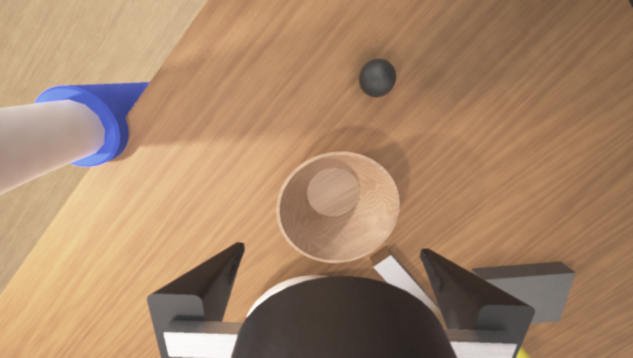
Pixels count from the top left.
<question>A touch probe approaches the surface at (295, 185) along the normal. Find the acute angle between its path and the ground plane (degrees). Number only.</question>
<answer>31</answer>
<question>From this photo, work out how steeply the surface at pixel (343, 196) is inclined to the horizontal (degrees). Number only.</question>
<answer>0</answer>
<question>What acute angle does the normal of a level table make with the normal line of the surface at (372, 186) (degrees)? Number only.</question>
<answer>59</answer>
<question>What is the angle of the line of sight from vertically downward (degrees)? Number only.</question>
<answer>21</answer>
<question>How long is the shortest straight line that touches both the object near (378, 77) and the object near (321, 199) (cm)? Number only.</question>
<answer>6.6</answer>
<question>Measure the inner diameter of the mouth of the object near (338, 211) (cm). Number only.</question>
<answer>13.3</answer>
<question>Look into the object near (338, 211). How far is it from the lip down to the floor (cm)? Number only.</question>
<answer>5.4</answer>
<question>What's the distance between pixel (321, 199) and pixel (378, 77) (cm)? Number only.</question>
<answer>16.5</answer>
